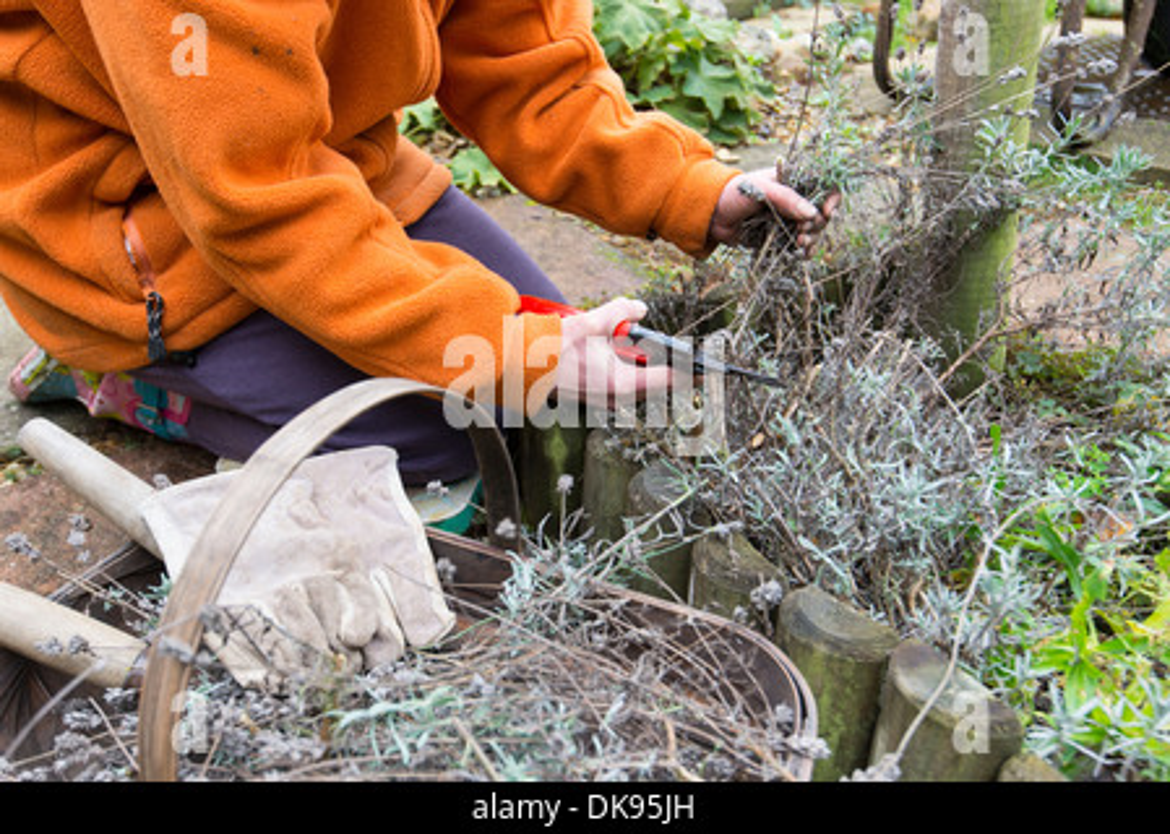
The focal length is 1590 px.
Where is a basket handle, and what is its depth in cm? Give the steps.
Position in the image: (243, 519)
Edge pixels: (139, 707), (457, 394)
Size in the image = sqrt((457 - 139)**2 + (707 - 394)**2) = 446 px
True size ~ 26.6 cm
Depth = focal length * true size / size in the image = 1590 * 26.6 / 446 = 94.8 cm
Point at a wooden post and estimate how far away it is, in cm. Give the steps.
Position in the image: (837, 673)
Edge pixels: (816, 587), (856, 770)
Size in the image = sqrt((856 - 816)**2 + (770 - 587)**2) = 187 px
True size ~ 12.9 cm
Depth = focal length * true size / size in the image = 1590 * 12.9 / 187 = 109.7 cm
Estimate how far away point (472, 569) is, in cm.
125.1
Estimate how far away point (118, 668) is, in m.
1.121
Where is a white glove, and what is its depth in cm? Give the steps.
Position in the image: (316, 569)
Edge pixels: (162, 553), (439, 582)
Size in the image = sqrt((439 - 162)**2 + (582 - 553)**2) = 279 px
True size ~ 20.5 cm
Depth = focal length * true size / size in the image = 1590 * 20.5 / 279 = 116.8 cm
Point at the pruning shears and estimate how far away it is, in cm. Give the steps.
Position in the image: (650, 337)
Edge pixels: (522, 301), (780, 384)
Size in the image = sqrt((780 - 522)**2 + (384 - 301)**2) = 271 px
True size ~ 21.2 cm
Depth = focal length * true size / size in the image = 1590 * 21.2 / 271 = 124.4 cm
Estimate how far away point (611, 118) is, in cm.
146.6
